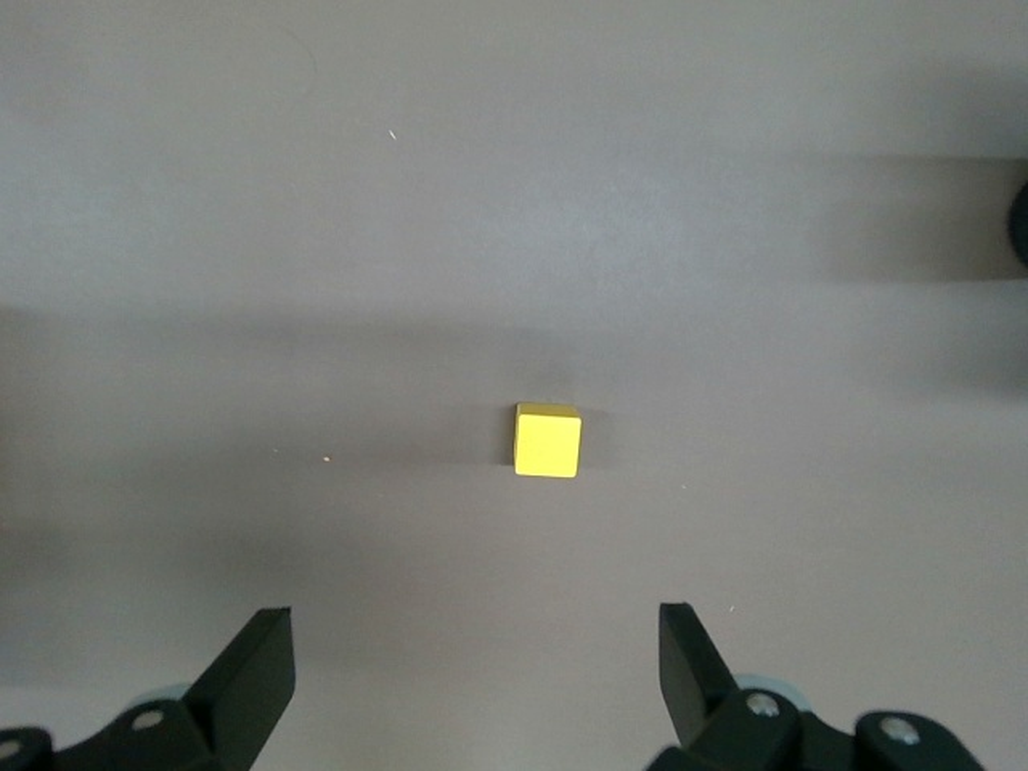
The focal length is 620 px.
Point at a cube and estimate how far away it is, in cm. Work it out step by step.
Position in the image: (546, 442)
Endpoints: (513, 438), (580, 442)
Size in the image = √((580 - 513)² + (442 - 438)²) = 67 px
True size ≈ 5.3 cm
Distance = focal length × true size / size in the image = 620 × 5.3 / 67 = 49.0 cm
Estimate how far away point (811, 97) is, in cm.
48.9
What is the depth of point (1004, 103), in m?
0.491
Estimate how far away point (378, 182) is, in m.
0.499
